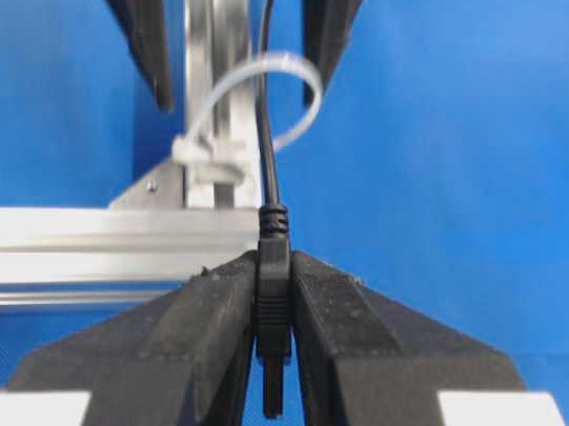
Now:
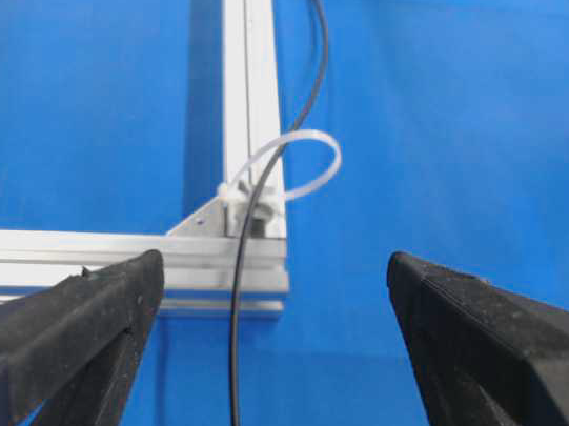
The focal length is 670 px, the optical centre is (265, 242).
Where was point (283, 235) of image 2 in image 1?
[257, 203]
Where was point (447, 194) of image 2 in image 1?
[458, 136]
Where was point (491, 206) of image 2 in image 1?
[511, 149]
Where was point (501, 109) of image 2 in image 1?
[517, 28]
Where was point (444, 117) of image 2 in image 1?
[450, 39]
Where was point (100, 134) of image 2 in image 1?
[25, 77]
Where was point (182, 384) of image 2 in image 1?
hidden
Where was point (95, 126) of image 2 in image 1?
[18, 68]
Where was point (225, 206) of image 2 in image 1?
[183, 167]
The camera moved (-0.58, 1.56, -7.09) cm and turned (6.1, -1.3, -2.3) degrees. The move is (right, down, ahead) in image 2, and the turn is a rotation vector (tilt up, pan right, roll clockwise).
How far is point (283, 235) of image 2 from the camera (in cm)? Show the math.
Same point in image 1: (257, 203)
Lens distortion: small
Without the rotation = (257, 203) rotated by (-6.1, 1.3, 2.3) degrees = (272, 274)
Parallax in y = 274 - 235 = 39 px
Pixels from centre = 274 - 242 = 32 px
Depth = (focal length × move down - pixels from centre × move ahead) / parallax = (670 × 1.56 - 32 × (-7.09)) / 39 = (1045.2 - (-226.88)) / 39 = 1272.08 / 39 = 32.6 cm
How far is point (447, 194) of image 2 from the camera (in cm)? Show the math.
Same point in image 1: (458, 136)
Lens distortion: small
Without the rotation = (458, 136) rotated by (-6.1, 1.3, 2.3) degrees = (475, 216)
Parallax in x = 475 - 447 = 28 px
Pixels from centre = 475 - 265 = 210 px
Depth = (focal length × move right - pixels from centre × move ahead) / parallax = (670 × (-0.58) - 210 × (-7.09)) / 28 = (-388.6 - (-1488.9)) / 28 = 1100.3 / 28 = 39.3 cm
